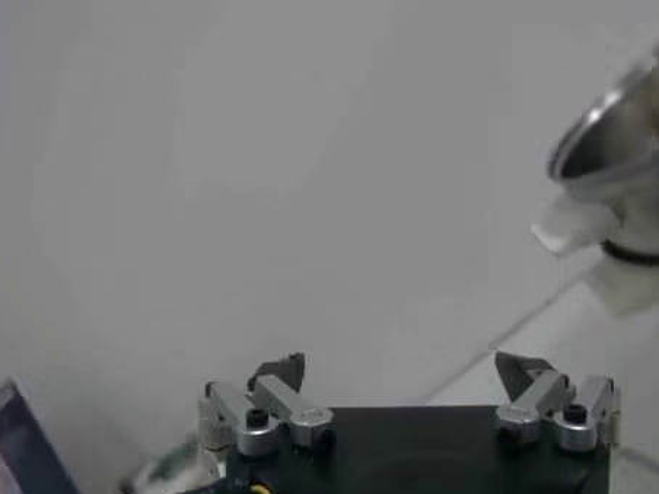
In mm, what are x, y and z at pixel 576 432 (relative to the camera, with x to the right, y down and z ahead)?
(77, 58, 142)

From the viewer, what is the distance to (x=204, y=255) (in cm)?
74.4

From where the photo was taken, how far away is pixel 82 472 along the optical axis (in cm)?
84.8

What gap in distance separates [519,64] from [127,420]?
2.676 feet

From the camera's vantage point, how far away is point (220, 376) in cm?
78.1

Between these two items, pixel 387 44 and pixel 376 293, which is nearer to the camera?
pixel 387 44

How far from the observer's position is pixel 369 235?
2.297 feet

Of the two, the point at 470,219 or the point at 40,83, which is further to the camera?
the point at 40,83

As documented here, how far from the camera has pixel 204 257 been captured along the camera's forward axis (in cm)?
74.5

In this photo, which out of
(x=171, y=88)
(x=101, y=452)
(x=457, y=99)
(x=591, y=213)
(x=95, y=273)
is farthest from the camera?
(x=101, y=452)

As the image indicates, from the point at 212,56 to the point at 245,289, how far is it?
33.7cm

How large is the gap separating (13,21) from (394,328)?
0.697m

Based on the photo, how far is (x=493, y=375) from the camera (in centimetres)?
63.6

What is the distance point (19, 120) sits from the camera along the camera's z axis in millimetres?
741

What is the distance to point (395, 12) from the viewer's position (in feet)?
2.078

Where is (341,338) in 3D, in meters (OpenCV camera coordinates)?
(0.021, 0.141, 0.739)

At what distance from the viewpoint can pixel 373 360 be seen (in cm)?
73.9

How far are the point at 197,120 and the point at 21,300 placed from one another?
41.3 centimetres

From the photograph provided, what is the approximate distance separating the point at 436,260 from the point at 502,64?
283 mm

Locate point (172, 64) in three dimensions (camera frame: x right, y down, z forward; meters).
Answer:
(-0.217, -0.255, 0.693)

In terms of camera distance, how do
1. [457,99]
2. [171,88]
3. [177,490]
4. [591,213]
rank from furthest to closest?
[171,88]
[457,99]
[177,490]
[591,213]

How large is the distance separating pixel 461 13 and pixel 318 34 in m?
0.193

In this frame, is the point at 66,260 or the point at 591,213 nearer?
the point at 591,213
